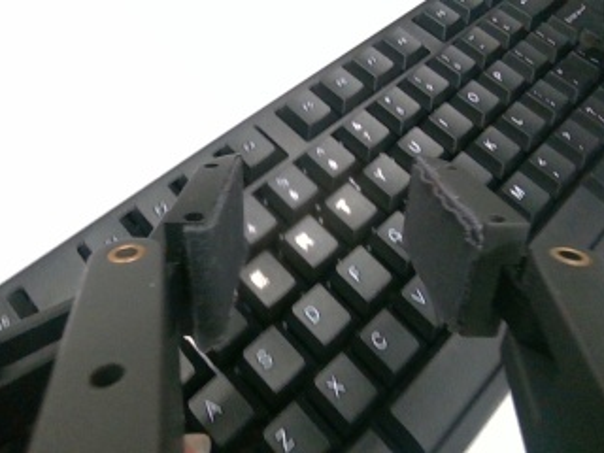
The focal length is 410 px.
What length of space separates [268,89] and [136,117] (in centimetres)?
6.0

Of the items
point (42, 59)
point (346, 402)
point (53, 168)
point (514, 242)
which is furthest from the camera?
point (42, 59)

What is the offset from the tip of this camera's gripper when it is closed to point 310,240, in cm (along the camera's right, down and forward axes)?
(-0.1, 0.9, 2.4)

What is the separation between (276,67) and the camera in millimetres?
196

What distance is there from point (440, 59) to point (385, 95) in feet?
0.111

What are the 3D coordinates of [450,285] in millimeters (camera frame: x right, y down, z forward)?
(32, 13, 89)

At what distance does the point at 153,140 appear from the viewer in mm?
171

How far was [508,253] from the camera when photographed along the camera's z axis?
77 mm

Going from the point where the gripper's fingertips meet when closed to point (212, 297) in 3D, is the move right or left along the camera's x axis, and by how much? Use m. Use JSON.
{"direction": "left", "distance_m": 0.023}

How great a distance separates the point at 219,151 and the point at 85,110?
7.4cm

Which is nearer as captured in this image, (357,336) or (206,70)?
(357,336)

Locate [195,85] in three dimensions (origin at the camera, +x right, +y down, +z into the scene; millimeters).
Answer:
(-49, -64, 187)

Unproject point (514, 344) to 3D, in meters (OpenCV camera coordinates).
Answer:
(0.039, 0.022, 0.075)

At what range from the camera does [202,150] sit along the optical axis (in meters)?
0.147

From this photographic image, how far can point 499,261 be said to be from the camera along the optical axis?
0.078 meters

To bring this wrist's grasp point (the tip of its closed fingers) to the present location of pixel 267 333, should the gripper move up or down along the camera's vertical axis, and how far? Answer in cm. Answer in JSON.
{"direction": "down", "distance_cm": 3.5}

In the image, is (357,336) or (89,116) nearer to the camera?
(357,336)

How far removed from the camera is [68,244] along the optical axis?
0.423ft

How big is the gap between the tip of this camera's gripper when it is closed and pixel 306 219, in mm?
27

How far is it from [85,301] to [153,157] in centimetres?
11.1

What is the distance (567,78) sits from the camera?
0.569 feet

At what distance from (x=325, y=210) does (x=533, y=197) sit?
0.246 feet

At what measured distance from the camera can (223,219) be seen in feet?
0.293

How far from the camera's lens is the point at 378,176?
5.68 inches

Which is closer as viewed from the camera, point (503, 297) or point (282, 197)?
point (503, 297)

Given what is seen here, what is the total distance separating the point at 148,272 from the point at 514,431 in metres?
0.123

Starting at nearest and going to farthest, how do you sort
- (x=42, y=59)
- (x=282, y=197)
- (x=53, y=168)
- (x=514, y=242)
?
1. (x=514, y=242)
2. (x=282, y=197)
3. (x=53, y=168)
4. (x=42, y=59)
